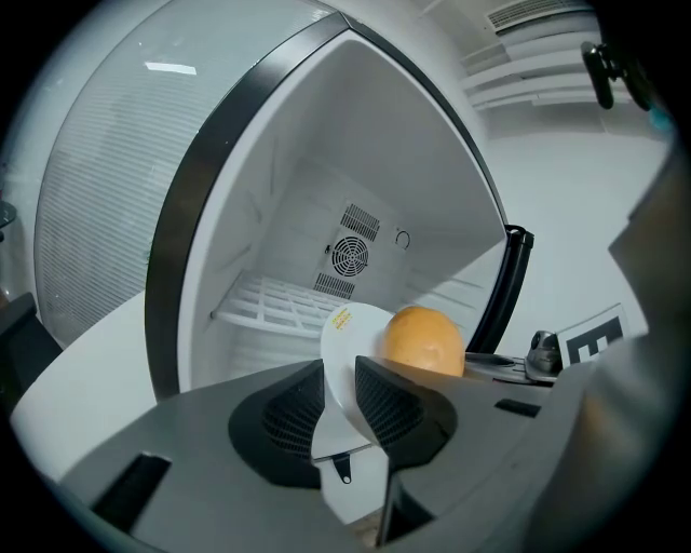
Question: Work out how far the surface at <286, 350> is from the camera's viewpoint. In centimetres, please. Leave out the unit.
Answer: 31.1

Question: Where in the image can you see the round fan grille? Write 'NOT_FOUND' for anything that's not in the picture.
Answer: <350, 257>

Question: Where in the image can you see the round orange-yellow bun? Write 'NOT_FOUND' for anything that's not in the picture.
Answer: <424, 341>

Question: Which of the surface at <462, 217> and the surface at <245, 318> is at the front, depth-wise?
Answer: surface at <245, 318>

